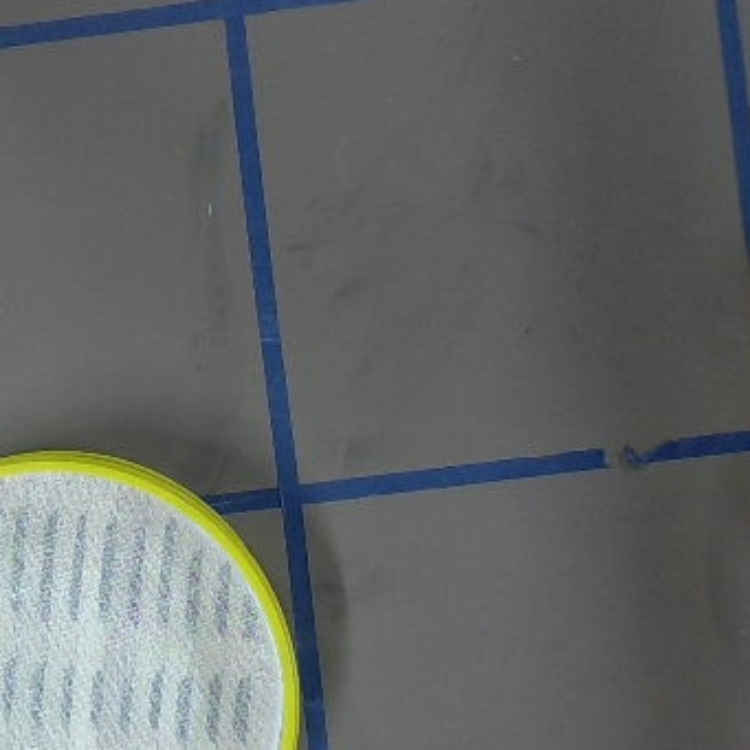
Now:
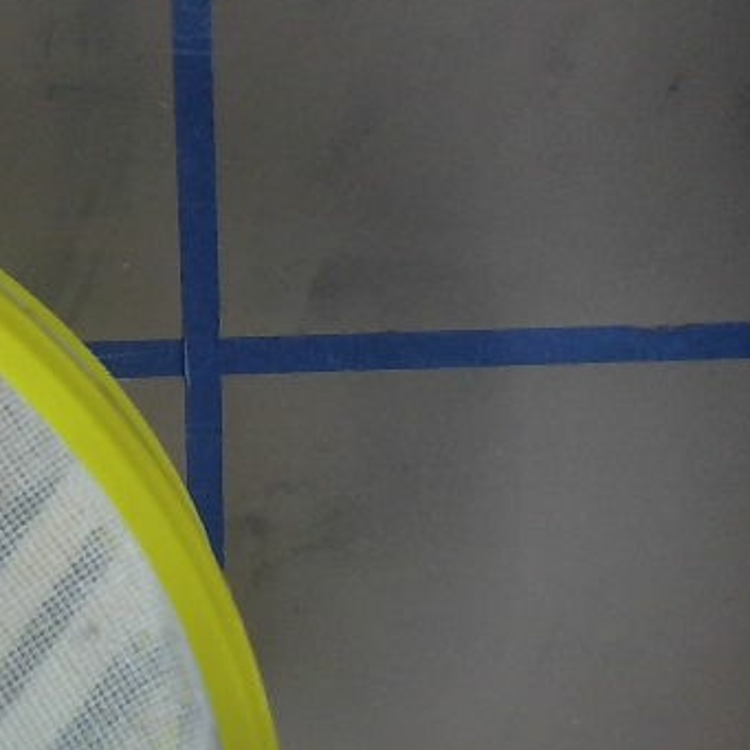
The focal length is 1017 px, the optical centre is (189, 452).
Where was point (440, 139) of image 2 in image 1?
[405, 370]
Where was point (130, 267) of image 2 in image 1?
[247, 452]
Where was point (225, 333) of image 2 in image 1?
[302, 482]
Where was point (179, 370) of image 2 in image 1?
[278, 504]
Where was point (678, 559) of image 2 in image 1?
[577, 587]
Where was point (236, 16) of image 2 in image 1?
[290, 320]
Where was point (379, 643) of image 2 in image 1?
[409, 651]
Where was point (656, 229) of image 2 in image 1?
[531, 404]
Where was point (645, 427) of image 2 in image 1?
[544, 513]
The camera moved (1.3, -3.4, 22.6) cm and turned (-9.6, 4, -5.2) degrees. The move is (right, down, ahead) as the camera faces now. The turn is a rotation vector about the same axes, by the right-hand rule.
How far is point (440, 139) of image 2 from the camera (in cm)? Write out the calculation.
In image 1: (405, 370)
Lens distortion: small
Corrected for the turn = (405, 370) rotated by (9.6, -4, 5.2) degrees = (351, 214)
Disparity in x = 351 - 440 = -89 px
Pixels from centre = 351 - 189 = 162 px
Depth = (focal length * move right - pixels from centre * move ahead) / disparity = (1017 * 1.3 - 162 * 22.6) / (-89) = (1322.1 - 3661.2) / (-89) = -2339.1 / (-89) = 26.3 cm
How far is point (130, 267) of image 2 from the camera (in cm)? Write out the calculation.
In image 1: (247, 452)
Lens distortion: small
Corrected for the turn = (247, 452) rotated by (9.6, -4, 5.2) degrees = (184, 282)
Disparity in x = 184 - 130 = 54 px
Pixels from centre = 184 - 189 = -5 px
Depth = (focal length * move right - pixels from centre * move ahead) / disparity = (1017 * 1.3 - (-5) * 22.6) / 54 = (1322.1 - (-113)) / 54 = 1435.1 / 54 = 26.6 cm
